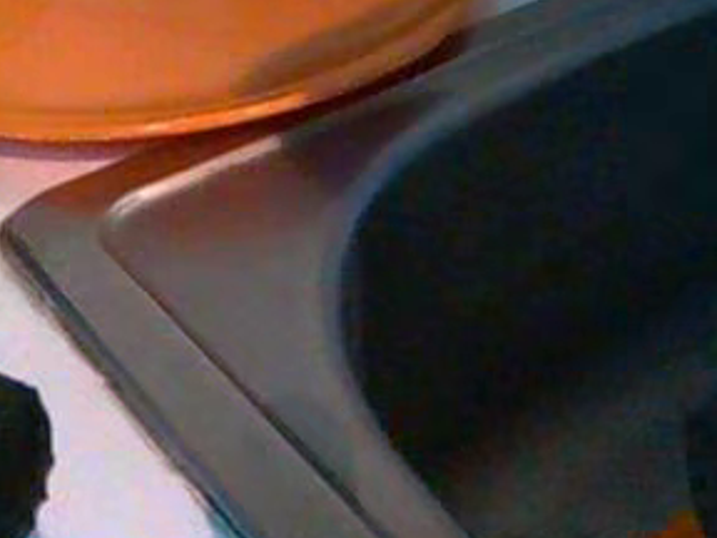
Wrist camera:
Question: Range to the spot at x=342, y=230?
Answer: I'd estimate 26.8 centimetres.

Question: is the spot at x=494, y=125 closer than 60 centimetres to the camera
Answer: yes

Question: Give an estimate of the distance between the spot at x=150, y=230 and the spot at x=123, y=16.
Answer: 13.0 centimetres or so.

